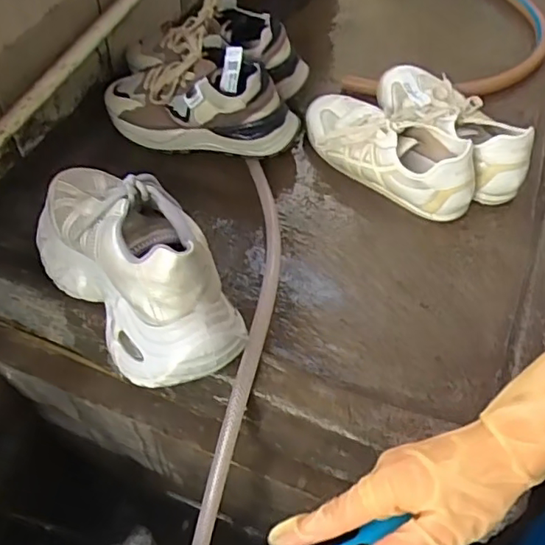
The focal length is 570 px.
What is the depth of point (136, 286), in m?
0.45
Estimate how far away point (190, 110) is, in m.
0.65
